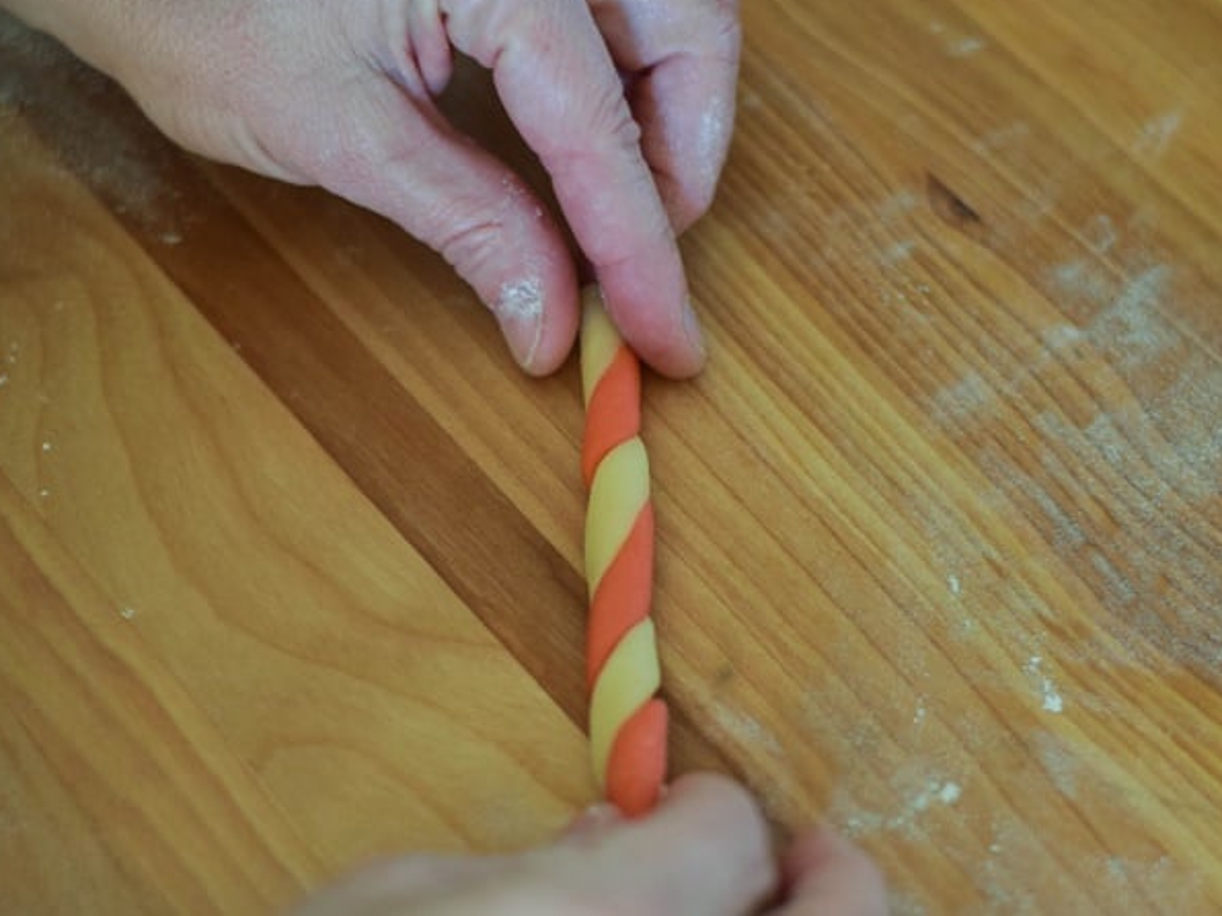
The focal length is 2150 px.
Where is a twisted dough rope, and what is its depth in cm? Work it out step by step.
Location: (619, 574)
Opposite edges: (594, 286), (631, 812)
Size in pixels = sqrt((631 - 594)^2 + (812 - 286)^2) = 527 px
Actual size ≈ 12.0 cm
Depth = focal length * actual size / size in pixels = 2150 * 12.0 / 527 = 49.0 cm
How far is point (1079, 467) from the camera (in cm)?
51.6
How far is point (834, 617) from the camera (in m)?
0.50
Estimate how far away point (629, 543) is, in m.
0.49
